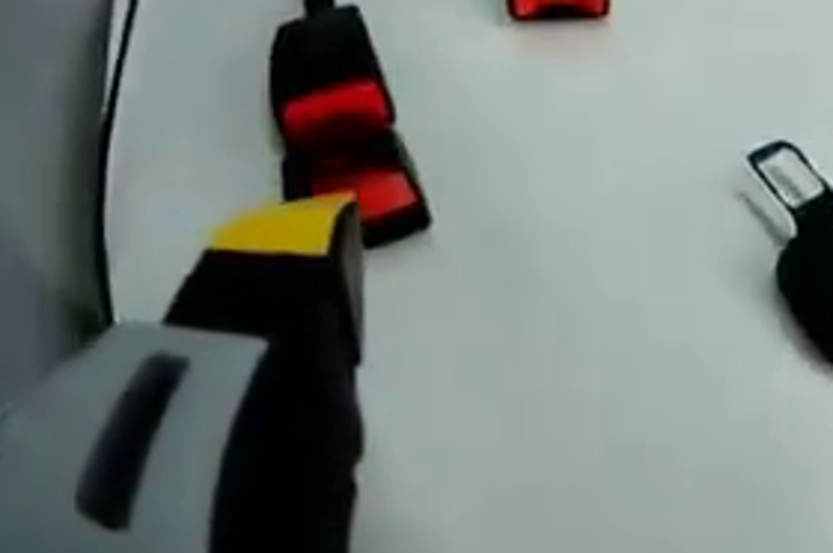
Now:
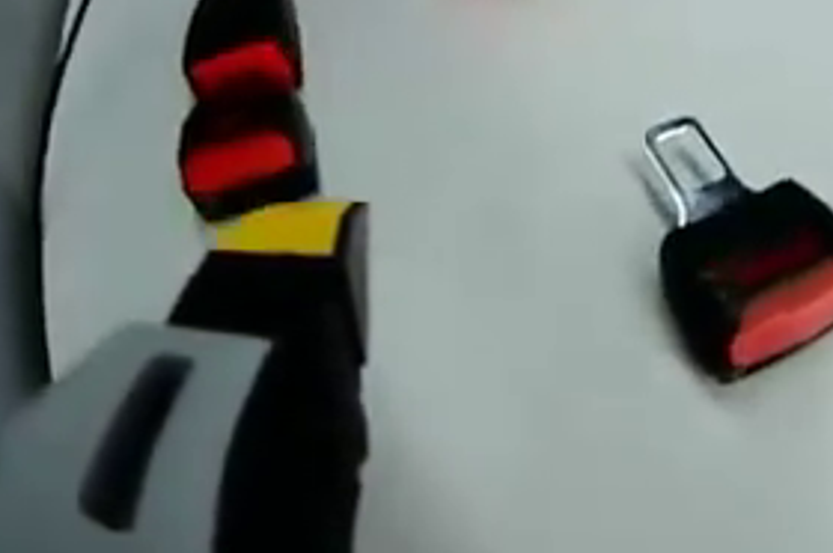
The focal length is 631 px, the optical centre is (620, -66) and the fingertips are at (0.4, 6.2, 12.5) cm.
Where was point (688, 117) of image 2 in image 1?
[783, 140]
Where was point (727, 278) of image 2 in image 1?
out of view
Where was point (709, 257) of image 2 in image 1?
[820, 261]
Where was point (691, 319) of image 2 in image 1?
[808, 317]
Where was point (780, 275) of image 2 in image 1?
out of view
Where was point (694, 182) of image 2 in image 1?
[797, 197]
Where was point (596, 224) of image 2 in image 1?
[699, 240]
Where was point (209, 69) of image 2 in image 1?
[302, 110]
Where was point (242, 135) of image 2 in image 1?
[356, 175]
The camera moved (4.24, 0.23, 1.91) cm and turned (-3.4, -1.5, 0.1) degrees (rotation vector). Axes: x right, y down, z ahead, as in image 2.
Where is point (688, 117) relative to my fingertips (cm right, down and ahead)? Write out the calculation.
Match in image 1: (783, 140)
Lens distortion: small
Without the rotation = (783, 140) rotated by (3.4, 1.5, -0.1) degrees = (798, 100)
Parallax in x = 798 - 688 = 110 px
Pixels from centre = 798 - 620 = 178 px
Depth = (focal length * move right - pixels from centre * move ahead) / parallax = (631 * 4.24 - 178 * 1.91) / 110 = (2675.44 - 339.98) / 110 = 2335.46 / 110 = 21.2 cm
Right of the camera ≈ 2.4 cm
Down from the camera ≈ 6.4 cm
Offset = (right, down, depth) - fingertips = (2.4, 6.4, 21.2) - (0.4, 6.2, 12.5) = (2.0, 0.2, 8.7) cm
Between the fingers? no
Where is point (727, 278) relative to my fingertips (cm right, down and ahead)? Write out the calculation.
Match in image 1: out of view, so can't triangulate
Estimated depth ≈ 14.0 cm
Right of the camera ≈ 2.7 cm
Down from the camera ≈ 8.6 cm
Offset = (right, down, depth) - fingertips = (2.7, 8.6, 14.0) - (0.4, 6.2, 12.5) = (2.3, 2.4, 1.5) cm
Between the fingers? no
